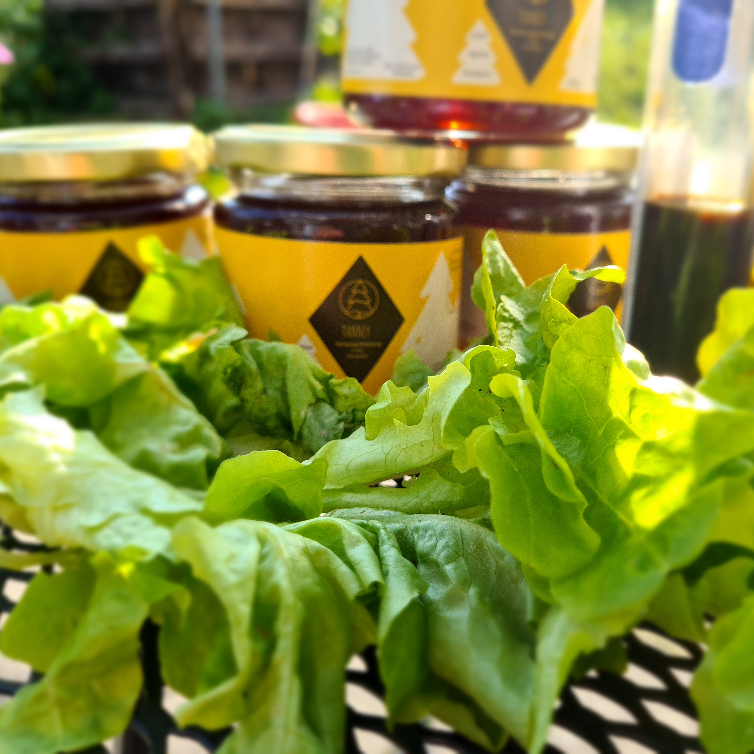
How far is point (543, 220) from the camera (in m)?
0.291
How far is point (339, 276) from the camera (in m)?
0.221
